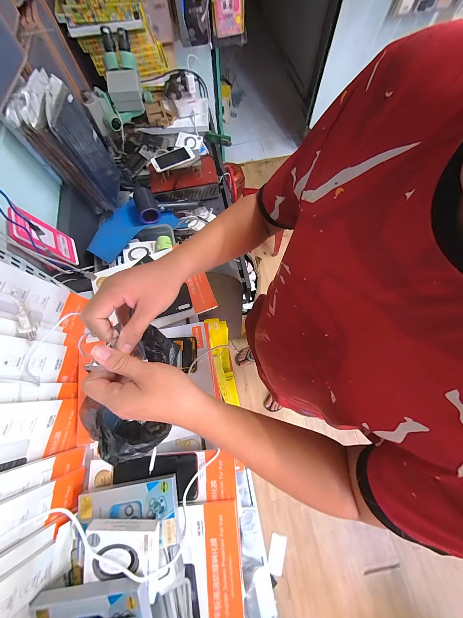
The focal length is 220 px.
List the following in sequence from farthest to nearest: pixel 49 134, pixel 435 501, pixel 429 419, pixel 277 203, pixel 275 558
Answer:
pixel 275 558, pixel 49 134, pixel 277 203, pixel 435 501, pixel 429 419

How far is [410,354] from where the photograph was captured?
179 mm

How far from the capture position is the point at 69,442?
1.438 ft

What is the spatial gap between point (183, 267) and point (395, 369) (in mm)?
270

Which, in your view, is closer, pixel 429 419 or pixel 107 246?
pixel 429 419

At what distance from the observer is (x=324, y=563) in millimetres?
1089

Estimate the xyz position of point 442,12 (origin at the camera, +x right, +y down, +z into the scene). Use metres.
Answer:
(1.179, -1.659, 1.242)

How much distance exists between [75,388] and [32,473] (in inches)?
5.58

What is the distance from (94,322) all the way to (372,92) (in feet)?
1.22

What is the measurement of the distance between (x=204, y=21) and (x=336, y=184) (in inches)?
63.34

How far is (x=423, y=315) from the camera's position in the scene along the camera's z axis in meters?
0.17

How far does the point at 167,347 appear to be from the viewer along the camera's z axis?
41.3 centimetres

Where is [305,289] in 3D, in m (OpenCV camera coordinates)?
(0.091, -0.024, 0.275)

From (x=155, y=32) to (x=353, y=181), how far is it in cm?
163.7

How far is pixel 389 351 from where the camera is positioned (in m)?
0.19

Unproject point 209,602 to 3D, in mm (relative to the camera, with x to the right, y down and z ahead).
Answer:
(-34, 460, 348)

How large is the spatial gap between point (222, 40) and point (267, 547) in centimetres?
264.9

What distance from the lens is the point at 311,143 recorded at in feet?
0.92

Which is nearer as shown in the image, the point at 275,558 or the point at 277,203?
the point at 277,203

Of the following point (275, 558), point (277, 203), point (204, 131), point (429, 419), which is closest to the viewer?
point (429, 419)

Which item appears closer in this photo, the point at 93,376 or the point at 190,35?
the point at 93,376

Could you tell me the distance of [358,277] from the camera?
21.2 centimetres

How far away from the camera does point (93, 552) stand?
0.33 metres
